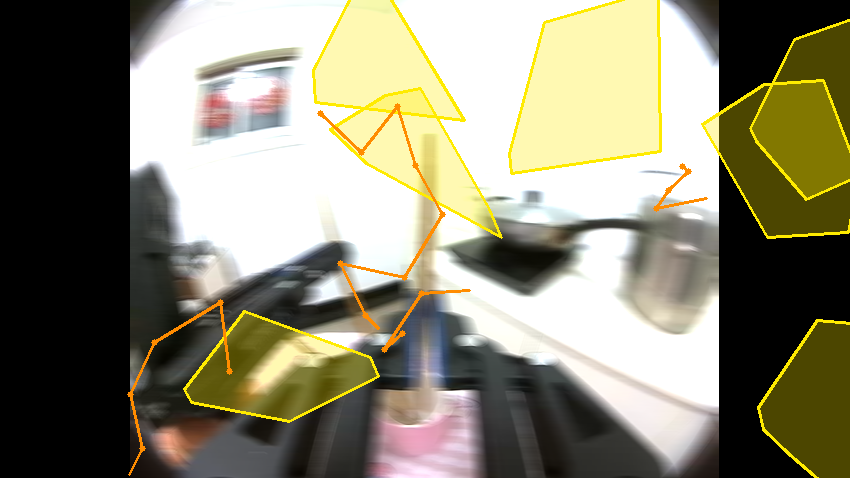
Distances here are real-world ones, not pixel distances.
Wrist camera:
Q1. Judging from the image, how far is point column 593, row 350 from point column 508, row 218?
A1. The distance separating point column 593, row 350 and point column 508, row 218 is roughly 33.2cm.

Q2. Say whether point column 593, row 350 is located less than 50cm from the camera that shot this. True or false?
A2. true

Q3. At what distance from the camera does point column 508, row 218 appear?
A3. Along the camera's viewing axis, point column 508, row 218 is 48.5cm out.

